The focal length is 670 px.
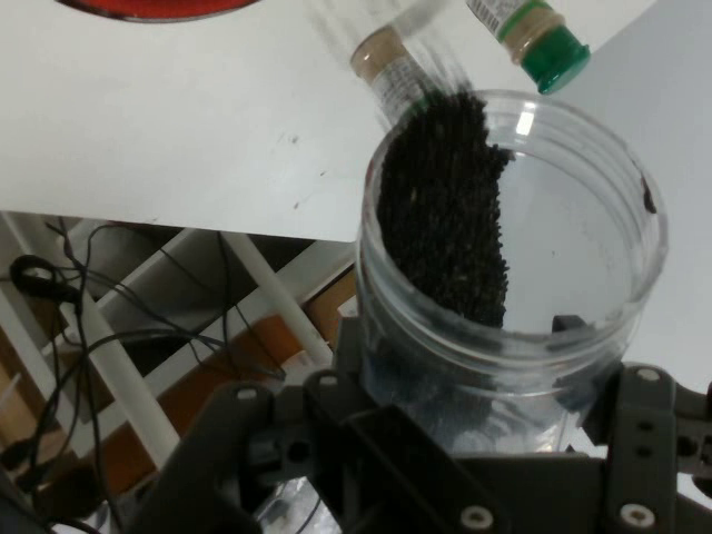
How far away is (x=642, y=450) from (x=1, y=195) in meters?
0.33

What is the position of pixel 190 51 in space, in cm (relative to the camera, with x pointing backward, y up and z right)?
(-33.6, 10.6, -8.2)

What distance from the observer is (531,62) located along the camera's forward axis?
402mm

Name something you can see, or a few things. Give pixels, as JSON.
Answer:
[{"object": "grains", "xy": [445, 211]}, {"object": "jar", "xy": [556, 267]}]

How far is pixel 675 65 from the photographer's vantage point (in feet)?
2.88

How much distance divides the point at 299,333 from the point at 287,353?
8.2 centimetres

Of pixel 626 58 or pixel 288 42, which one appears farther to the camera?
pixel 626 58

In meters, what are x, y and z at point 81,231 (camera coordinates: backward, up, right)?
(-1.453, 0.073, -0.589)

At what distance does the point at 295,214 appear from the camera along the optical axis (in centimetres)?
64.3

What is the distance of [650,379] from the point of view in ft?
0.47

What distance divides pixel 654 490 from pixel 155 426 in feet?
2.51

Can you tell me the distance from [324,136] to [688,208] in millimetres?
581

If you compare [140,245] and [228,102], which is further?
[140,245]

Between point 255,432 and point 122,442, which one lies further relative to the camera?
point 122,442

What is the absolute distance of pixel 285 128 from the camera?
473mm

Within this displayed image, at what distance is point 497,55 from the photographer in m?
0.61

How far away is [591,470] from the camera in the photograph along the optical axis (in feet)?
0.37

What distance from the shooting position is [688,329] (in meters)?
0.89
